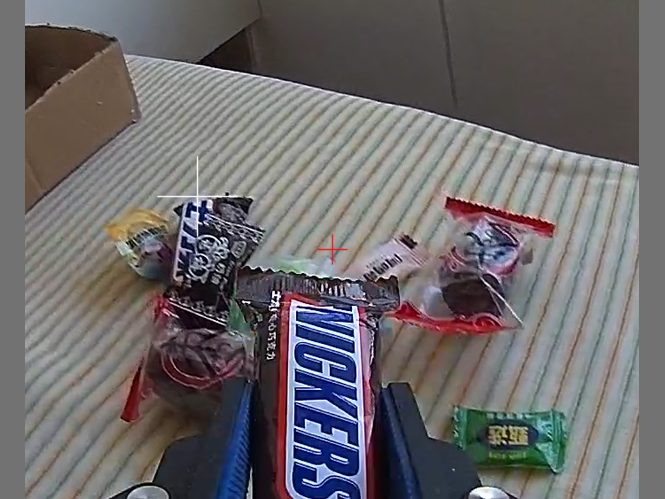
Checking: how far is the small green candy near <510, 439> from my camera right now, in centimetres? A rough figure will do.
About 19 cm from the camera.
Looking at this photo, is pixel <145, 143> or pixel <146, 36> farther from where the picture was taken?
Pixel <146, 36>, by depth.
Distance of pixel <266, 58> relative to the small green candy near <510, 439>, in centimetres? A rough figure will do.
Straight line: 76 cm.
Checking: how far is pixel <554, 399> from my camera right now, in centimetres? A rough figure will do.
21 cm, roughly.
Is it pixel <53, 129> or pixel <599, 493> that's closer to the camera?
pixel <599, 493>
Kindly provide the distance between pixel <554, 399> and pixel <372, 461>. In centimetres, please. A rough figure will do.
Roughly 14 cm in a straight line.
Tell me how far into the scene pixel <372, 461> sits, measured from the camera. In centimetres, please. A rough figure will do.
Estimated at 9 cm.
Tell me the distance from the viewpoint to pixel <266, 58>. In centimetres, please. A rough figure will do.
I'd estimate 83 cm.
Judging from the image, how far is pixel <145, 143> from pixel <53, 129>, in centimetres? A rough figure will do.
Estimated: 7 cm.
